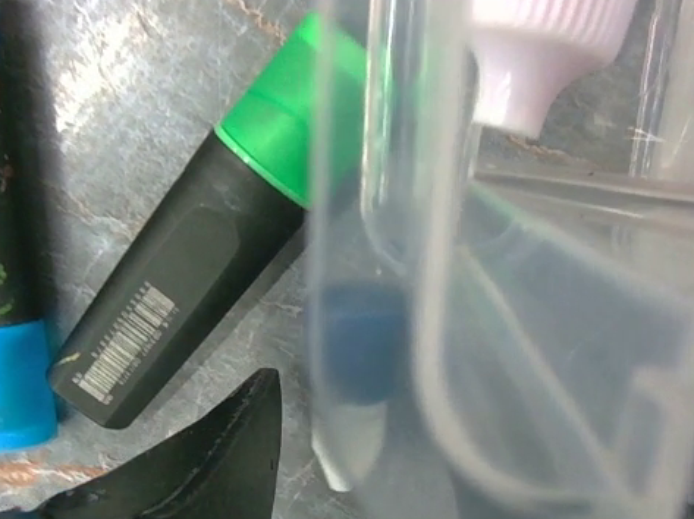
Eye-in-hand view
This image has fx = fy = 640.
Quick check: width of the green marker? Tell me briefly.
Probably around 2.6 centimetres.

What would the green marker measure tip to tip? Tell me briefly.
Looks like 10.5 centimetres.

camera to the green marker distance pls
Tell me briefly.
About 13.4 centimetres from the camera.

